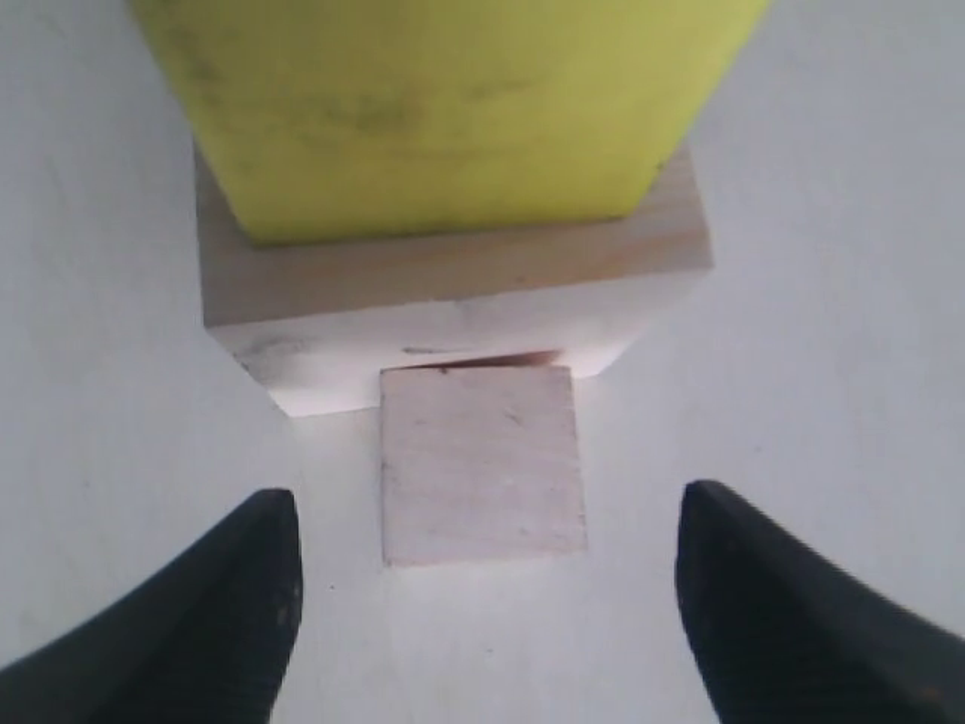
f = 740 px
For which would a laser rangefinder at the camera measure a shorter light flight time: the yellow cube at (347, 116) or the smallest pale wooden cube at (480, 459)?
the yellow cube

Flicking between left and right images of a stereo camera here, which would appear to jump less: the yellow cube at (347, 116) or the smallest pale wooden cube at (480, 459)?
the smallest pale wooden cube

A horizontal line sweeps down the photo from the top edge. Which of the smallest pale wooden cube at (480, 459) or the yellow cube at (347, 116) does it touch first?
the yellow cube

